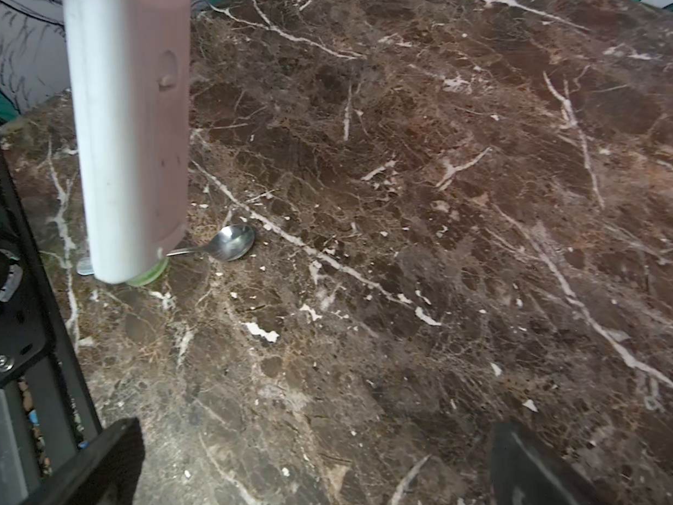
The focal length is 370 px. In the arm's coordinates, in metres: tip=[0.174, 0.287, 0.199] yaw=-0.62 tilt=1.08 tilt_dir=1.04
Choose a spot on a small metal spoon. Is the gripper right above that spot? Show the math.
Small metal spoon: pixel (235, 241)
Where the gripper would land: (351, 476)
Gap right in the image ~ -0.093 m
Gap up in the image ~ 0.171 m
Image right, in the arm's axes = (cos(yaw), sin(yaw)) = (cos(-0.62), sin(-0.62)) = (0.814, -0.581)
Image up, in the arm's axes = (-sin(yaw), cos(yaw)) = (0.581, 0.814)
Move = gap right * image right + gap up * image up = -0.093 * (0.814, -0.581) + 0.171 * (0.581, 0.814) = (0.024, 0.193) m
New position = tip + move = (0.174, 0.287) + (0.024, 0.193) = (0.198, 0.480) m
Length of the move = sqrt(0.024**2 + 0.193**2) = 0.194 m
Lined up (within 0.02 m)? 0.194 >= 0.02, so no
